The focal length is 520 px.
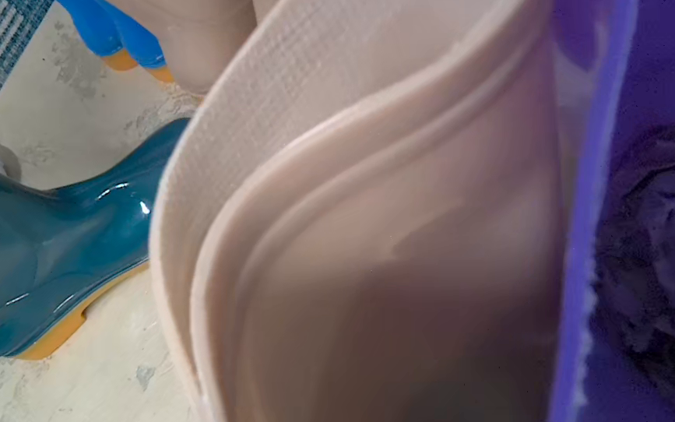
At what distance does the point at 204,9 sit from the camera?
0.369 metres

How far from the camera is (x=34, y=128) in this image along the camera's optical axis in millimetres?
523

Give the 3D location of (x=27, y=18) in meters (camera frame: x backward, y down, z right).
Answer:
(-0.615, -0.234, -0.401)

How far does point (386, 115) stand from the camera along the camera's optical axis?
9.0 centimetres

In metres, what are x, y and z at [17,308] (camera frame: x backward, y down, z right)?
(-0.350, 0.068, -0.239)

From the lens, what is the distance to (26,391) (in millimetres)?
400

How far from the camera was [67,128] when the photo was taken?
1.668 feet

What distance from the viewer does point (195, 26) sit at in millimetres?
378

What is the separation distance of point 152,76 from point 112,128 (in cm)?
6.2

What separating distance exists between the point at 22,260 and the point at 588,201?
0.351 meters

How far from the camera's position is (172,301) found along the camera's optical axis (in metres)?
0.102

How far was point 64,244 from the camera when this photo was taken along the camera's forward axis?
0.350 metres

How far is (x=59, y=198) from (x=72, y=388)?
0.493ft

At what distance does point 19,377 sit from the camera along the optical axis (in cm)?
40.7

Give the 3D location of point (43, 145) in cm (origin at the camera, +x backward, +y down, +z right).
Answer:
(-50.8, -6.6, -31.4)
